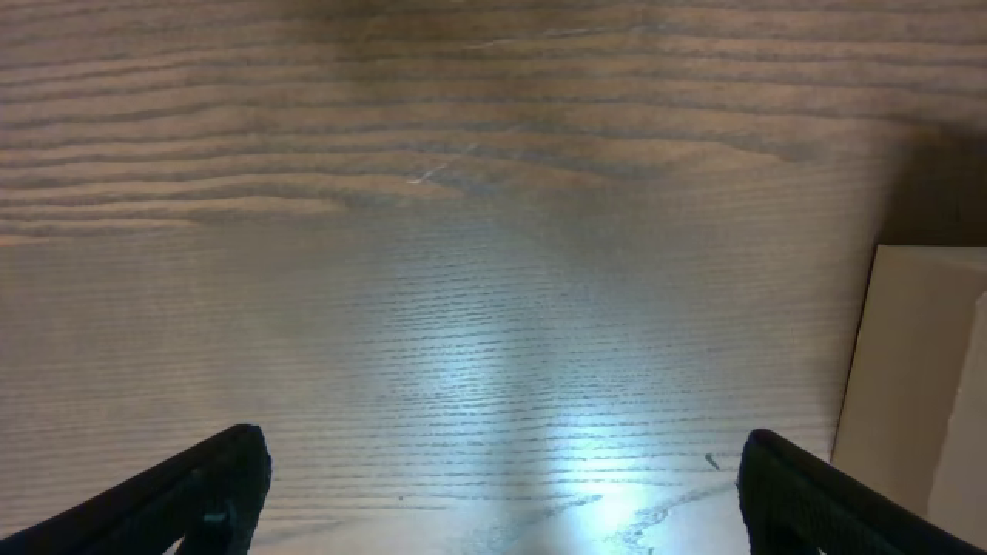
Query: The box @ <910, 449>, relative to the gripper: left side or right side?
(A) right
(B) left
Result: (A) right
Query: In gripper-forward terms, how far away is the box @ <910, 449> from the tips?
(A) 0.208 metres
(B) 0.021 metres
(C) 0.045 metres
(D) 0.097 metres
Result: (D) 0.097 metres
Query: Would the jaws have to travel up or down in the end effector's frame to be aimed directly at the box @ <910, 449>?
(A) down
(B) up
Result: (A) down
